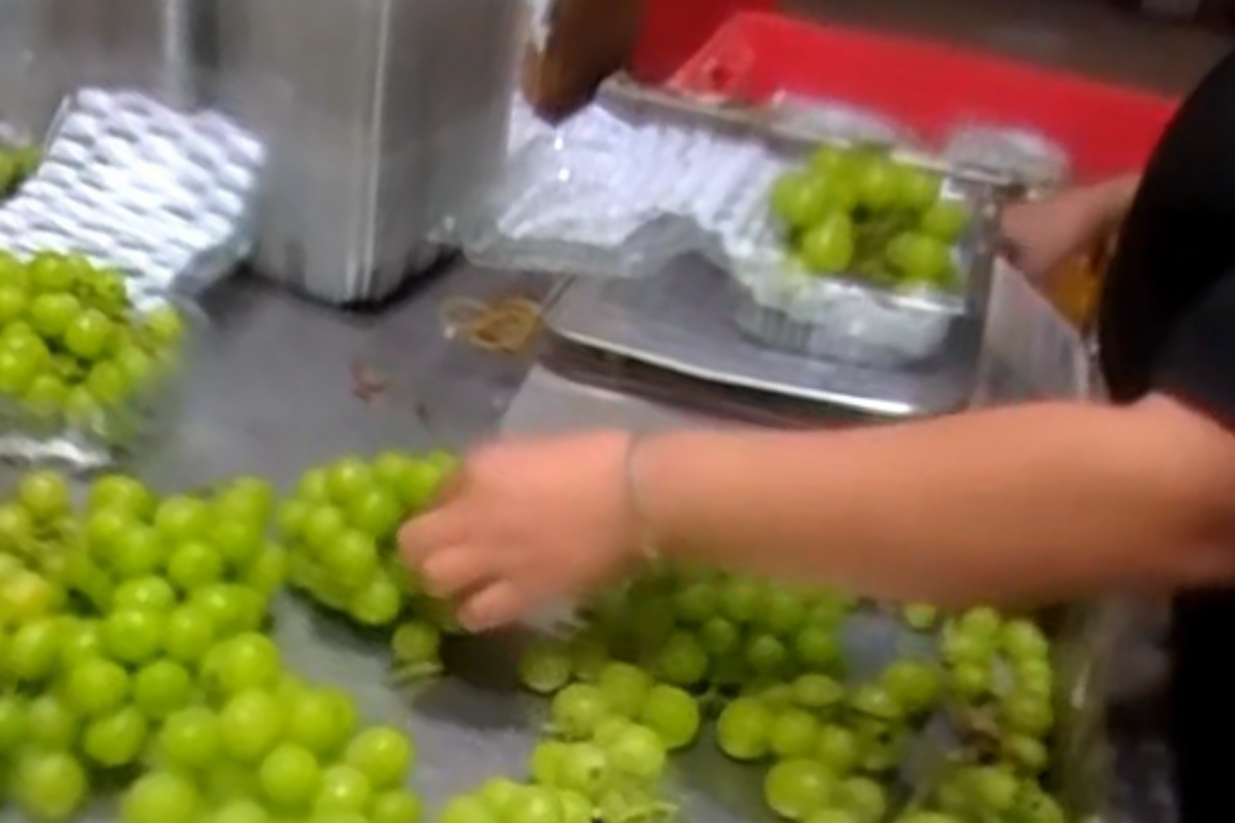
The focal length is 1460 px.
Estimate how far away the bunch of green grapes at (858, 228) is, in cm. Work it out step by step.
Opposite edges: (768, 195), (972, 232)
Real size ≈ 11.7 cm
Apparent size = √((972 − 768)² + (232 − 195)²) = 207 px
Depth = focal length × real size ÷ apparent size = 1460 × 11.7 ÷ 207 = 82.5 cm
